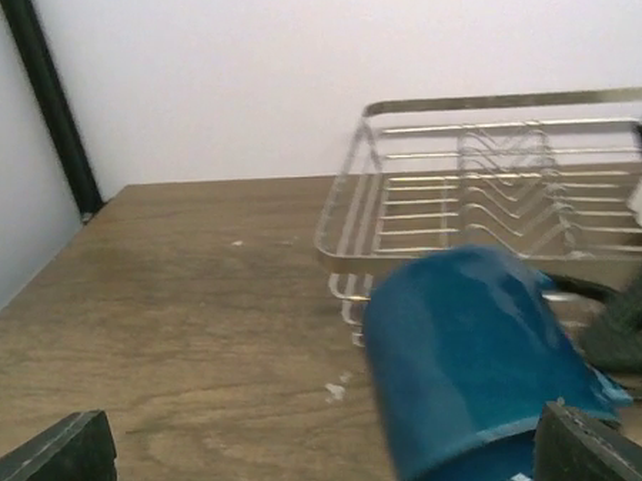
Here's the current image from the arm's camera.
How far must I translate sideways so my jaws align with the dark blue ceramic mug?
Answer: right 2 inches
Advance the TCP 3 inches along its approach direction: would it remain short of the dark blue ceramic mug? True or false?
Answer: true
